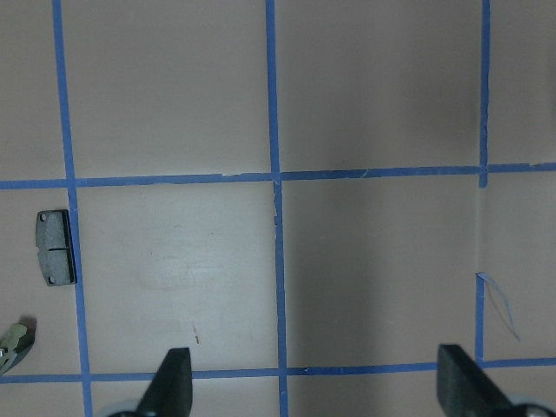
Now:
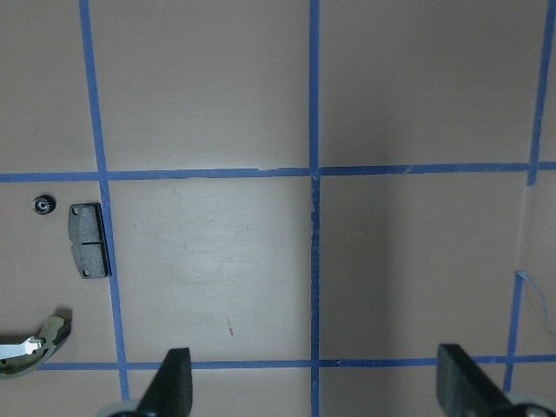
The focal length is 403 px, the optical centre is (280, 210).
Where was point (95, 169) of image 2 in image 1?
[63, 177]
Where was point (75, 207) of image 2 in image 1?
[42, 213]
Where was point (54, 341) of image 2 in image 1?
[15, 350]
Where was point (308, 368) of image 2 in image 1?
[276, 377]
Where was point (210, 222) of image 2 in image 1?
[176, 228]
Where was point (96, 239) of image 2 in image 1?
[62, 245]
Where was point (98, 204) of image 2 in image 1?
[66, 211]
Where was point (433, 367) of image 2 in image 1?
[400, 373]
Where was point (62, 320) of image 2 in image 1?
[25, 328]
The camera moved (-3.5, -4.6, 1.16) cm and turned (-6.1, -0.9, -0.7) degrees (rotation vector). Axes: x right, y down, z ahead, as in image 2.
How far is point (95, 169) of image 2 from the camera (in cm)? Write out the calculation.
Match in image 1: (63, 177)
Lens distortion: small
With the camera's turn undone = (63, 177) rotated by (6.1, 0.9, 0.7) degrees = (69, 131)
Disparity in y = 131 - 169 = -38 px
Pixels from centre = 131 - 210 = -79 px
Depth = (focal length * move down - pixels from centre * move ahead) / disparity = (403 * (-4.6) - (-79) * 1.16) / (-38) = (-1853.8 - (-91.64)) / (-38) = -1762.16 / (-38) = 46.4 cm
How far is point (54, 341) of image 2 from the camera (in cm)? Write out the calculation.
Match in image 1: (15, 350)
Lens distortion: small
With the camera's turn undone = (15, 350) rotated by (6.1, 0.9, 0.7) degrees = (30, 299)
Disparity in y = 299 - 341 = -42 px
Pixels from centre = 299 - 210 = 89 px
Depth = (focal length * move down - pixels from centre * move ahead) / disparity = (403 * (-4.6) - 89 * 1.16) / (-42) = (-1853.8 - 103.24) / (-42) = -1957.04 / (-42) = 46.6 cm
